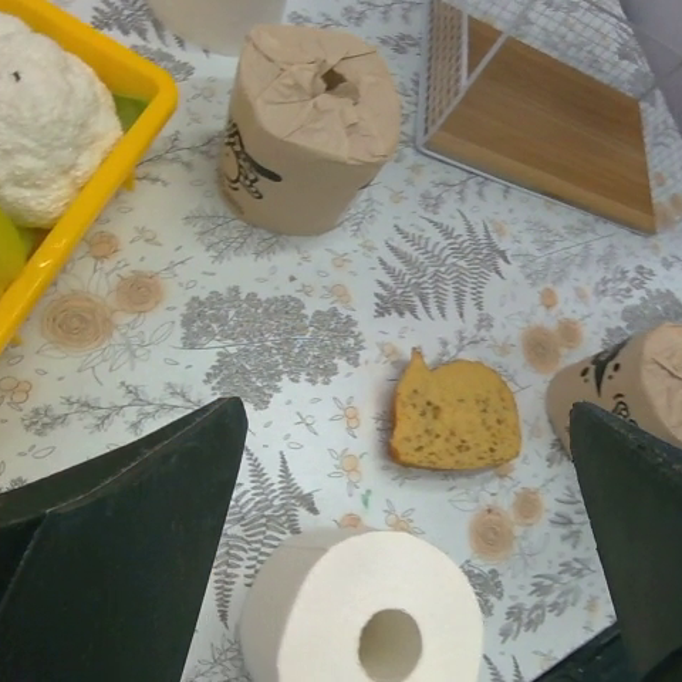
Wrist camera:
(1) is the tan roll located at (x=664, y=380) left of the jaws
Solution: No.
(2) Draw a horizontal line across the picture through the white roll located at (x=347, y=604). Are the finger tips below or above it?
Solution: Above.
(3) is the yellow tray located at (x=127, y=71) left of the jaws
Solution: Yes.
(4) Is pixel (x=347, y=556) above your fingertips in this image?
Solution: No.
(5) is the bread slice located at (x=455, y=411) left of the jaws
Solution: No.
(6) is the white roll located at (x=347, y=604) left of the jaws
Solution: Yes.
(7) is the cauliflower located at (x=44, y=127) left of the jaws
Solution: Yes.
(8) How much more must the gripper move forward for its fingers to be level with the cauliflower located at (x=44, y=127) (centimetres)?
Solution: 19.2
